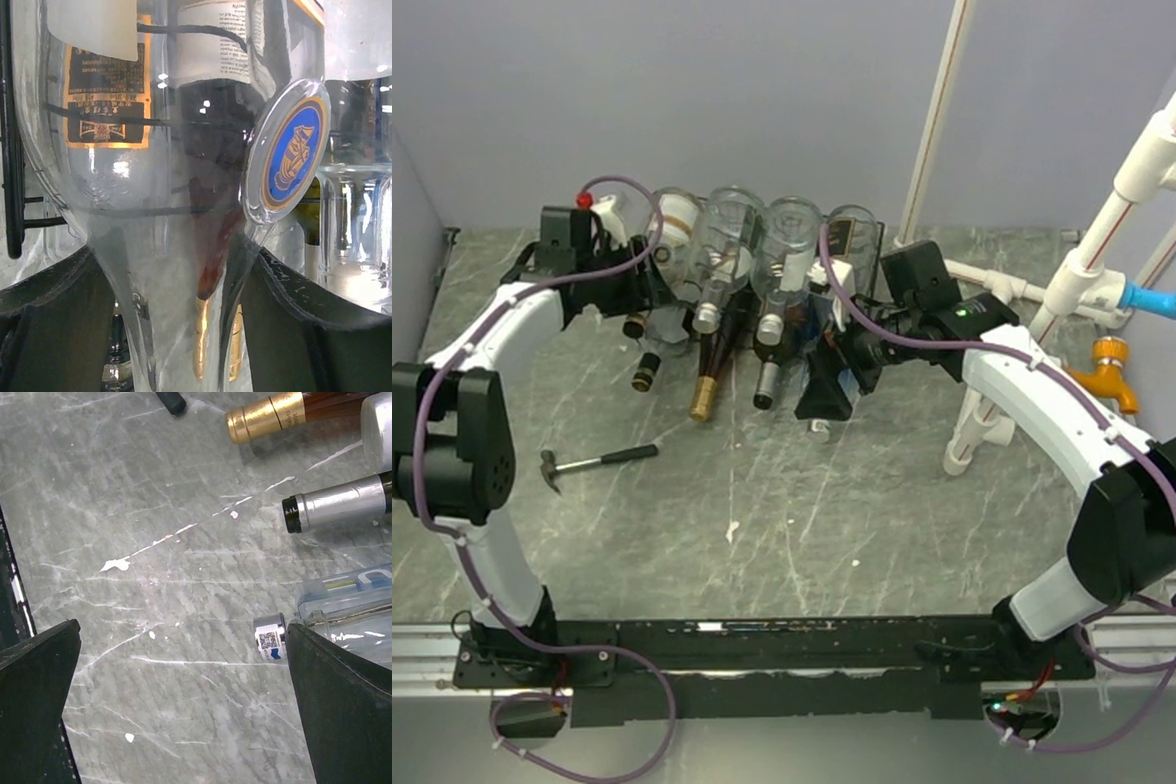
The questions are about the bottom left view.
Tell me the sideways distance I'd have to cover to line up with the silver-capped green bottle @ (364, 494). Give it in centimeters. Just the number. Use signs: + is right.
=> 12.4
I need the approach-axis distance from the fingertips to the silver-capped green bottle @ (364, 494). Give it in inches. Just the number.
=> 5.0
